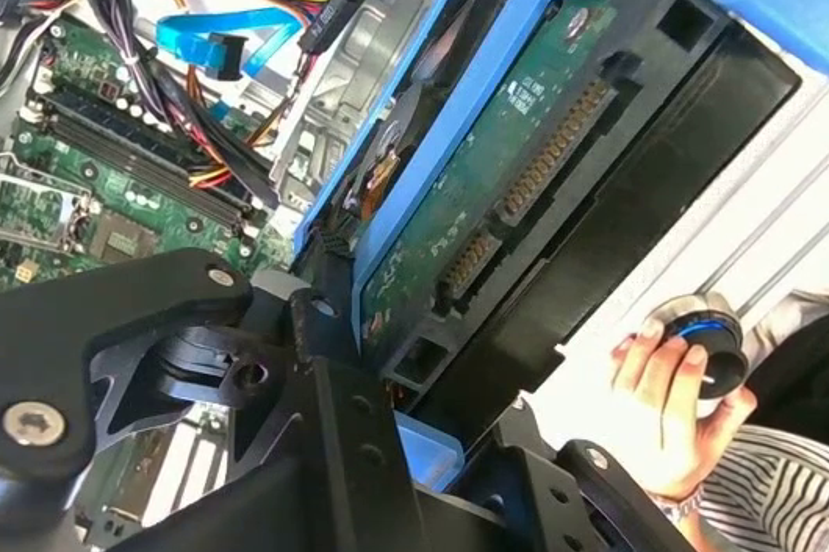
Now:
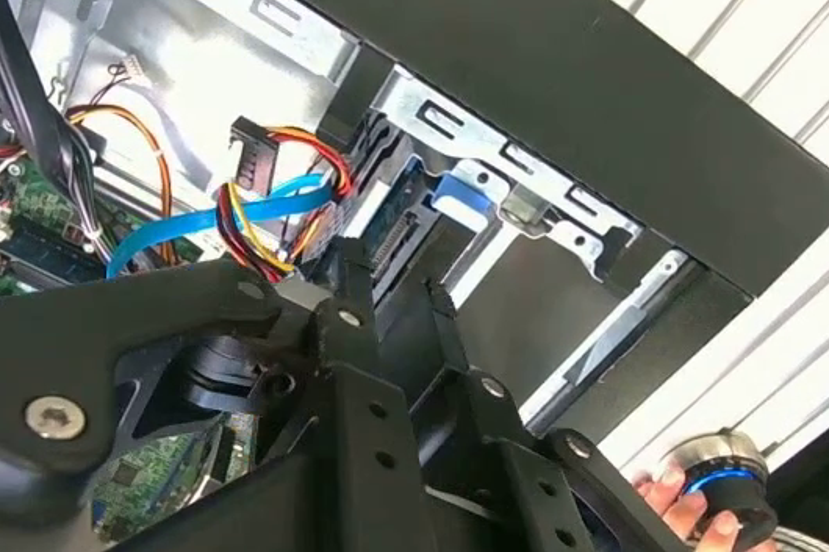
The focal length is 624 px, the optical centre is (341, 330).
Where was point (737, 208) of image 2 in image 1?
out of view
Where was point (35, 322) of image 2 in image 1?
on the gripper
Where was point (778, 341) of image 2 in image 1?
[744, 198]
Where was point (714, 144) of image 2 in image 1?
out of view
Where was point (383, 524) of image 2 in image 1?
on the gripper
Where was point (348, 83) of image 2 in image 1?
out of view
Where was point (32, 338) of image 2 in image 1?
on the gripper
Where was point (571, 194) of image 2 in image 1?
out of view
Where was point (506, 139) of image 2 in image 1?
out of view
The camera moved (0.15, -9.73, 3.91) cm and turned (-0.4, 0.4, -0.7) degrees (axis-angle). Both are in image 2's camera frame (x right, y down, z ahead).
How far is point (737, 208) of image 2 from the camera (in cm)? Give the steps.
Same point in image 1: out of view, so can't triangulate
Estimated depth ~ 16.0 cm
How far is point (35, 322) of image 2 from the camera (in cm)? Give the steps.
Same point in image 1: it moves with the camera, so can't triangulate
Estimated depth ~ 7.9 cm
